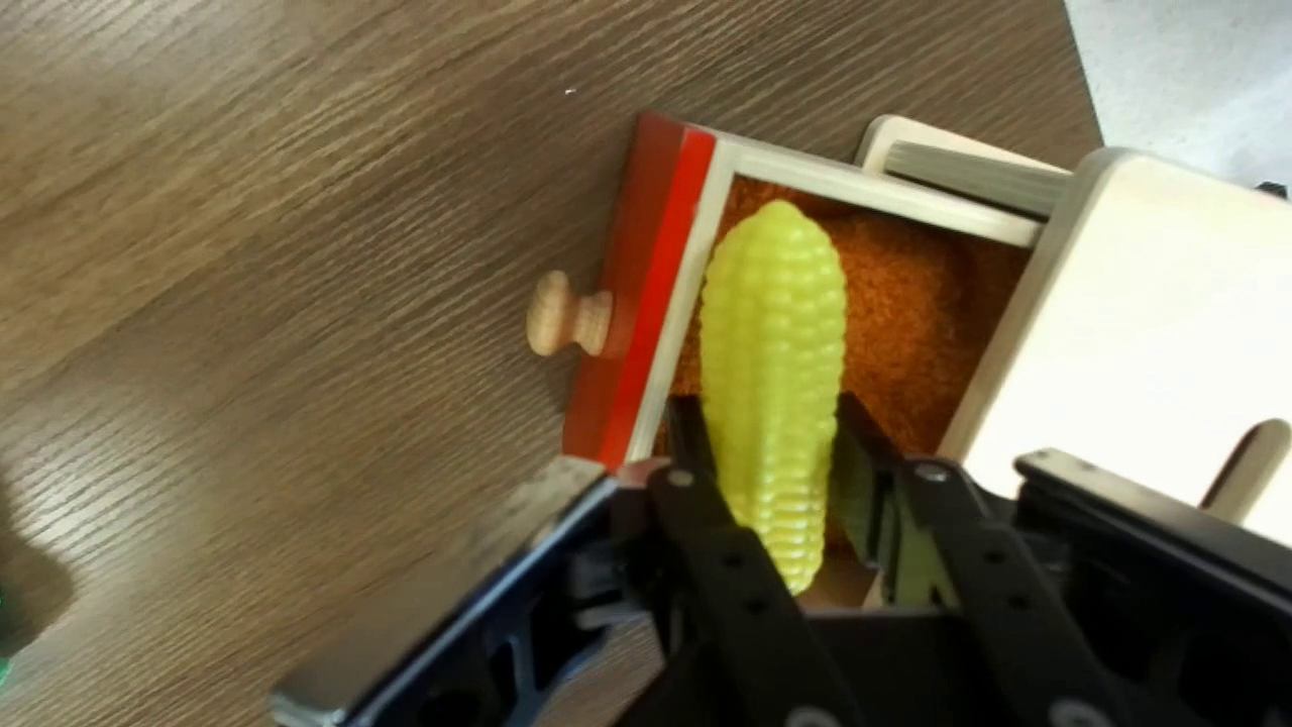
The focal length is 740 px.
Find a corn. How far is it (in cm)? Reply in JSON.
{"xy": [773, 276], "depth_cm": 14.3}
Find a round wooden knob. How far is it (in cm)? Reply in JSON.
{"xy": [567, 319], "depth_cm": 22.8}
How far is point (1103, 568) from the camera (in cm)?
11.1
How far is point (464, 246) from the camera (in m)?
0.236
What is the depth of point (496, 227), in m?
0.235
